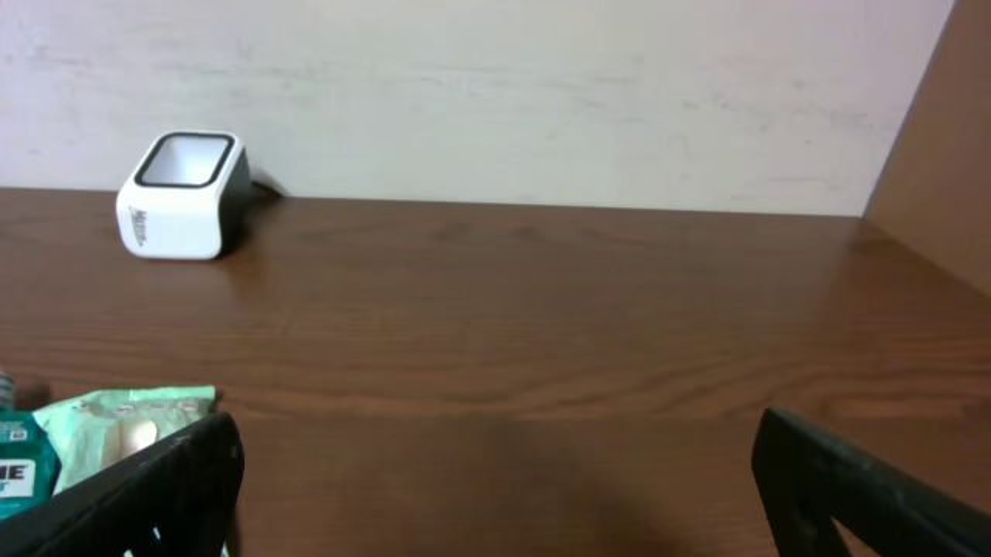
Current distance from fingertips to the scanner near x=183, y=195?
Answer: 42.7 centimetres
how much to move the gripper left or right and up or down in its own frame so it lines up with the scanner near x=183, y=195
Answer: left by 26.1 centimetres; down by 4.1 centimetres
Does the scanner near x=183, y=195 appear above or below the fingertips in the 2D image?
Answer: above
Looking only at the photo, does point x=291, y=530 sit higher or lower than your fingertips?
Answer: lower
